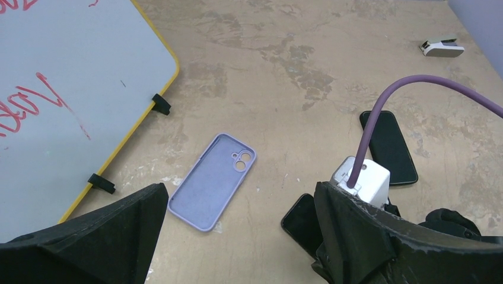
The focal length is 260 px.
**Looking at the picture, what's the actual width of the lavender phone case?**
around 7.5 cm

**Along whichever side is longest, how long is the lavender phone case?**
around 15.0 cm

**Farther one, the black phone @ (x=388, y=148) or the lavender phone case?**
the black phone

